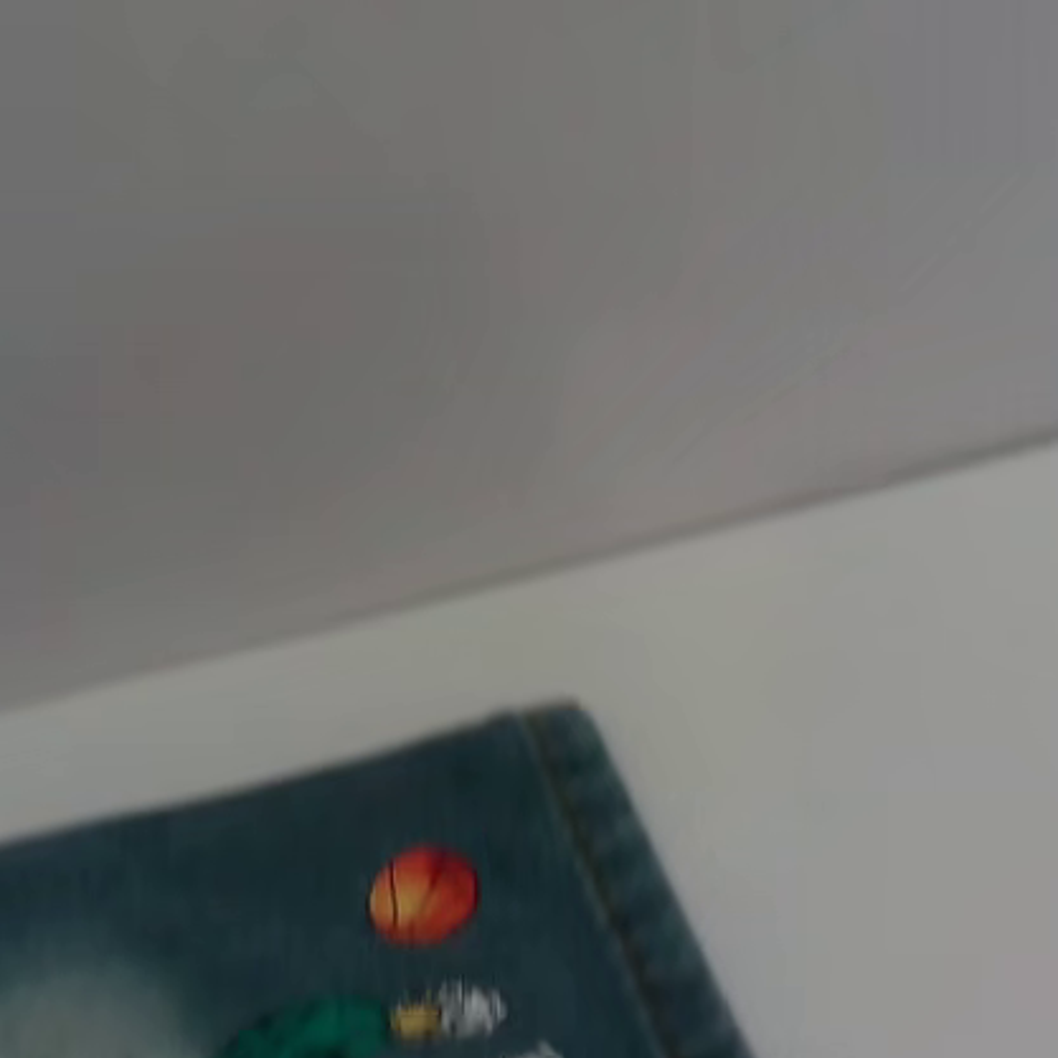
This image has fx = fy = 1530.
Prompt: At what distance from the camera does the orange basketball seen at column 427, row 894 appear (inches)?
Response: 15.2in

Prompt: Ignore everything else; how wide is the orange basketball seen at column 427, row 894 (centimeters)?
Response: 2.7cm

